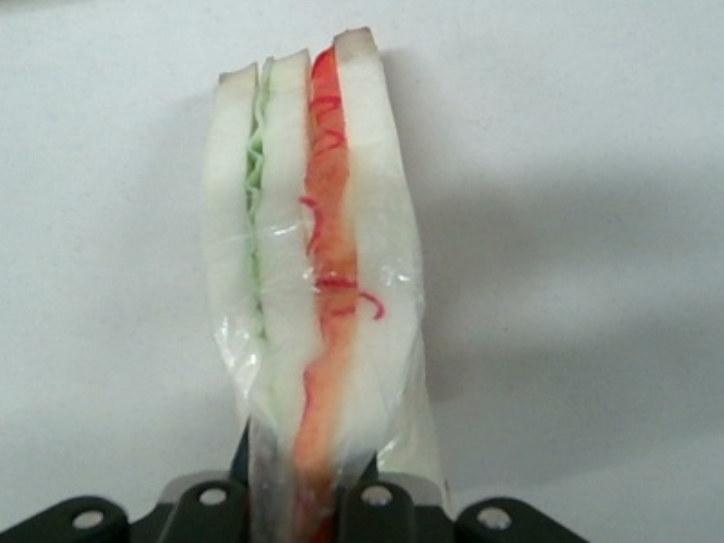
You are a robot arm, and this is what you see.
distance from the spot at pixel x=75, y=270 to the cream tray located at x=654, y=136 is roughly 19.6 cm
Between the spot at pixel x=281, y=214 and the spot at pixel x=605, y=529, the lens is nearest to the spot at pixel x=281, y=214.
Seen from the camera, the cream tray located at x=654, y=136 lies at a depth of 22.2 cm.
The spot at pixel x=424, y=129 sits 22.3 cm from the camera.
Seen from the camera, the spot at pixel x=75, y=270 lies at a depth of 23.8 cm.
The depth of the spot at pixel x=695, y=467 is 25.0 cm.
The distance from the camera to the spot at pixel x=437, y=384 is 24.4 cm.
